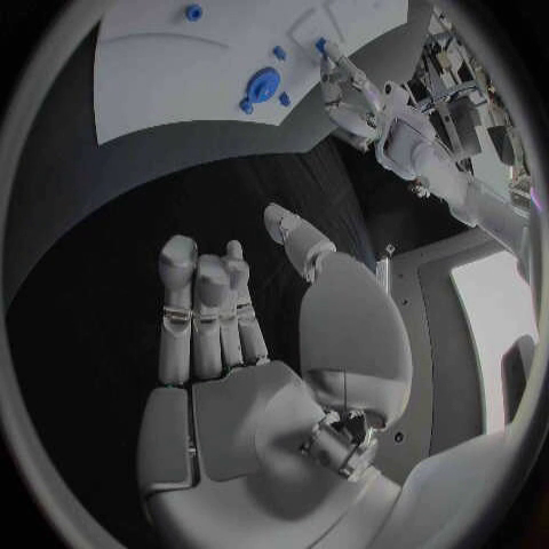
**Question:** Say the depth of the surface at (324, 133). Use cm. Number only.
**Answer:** 61.2

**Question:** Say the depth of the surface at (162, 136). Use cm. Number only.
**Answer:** 16.5

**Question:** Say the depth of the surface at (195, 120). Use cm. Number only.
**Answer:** 18.4

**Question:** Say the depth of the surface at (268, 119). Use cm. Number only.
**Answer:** 29.8

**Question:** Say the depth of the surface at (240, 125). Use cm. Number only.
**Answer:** 27.1

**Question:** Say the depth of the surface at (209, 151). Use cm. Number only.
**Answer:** 29.1

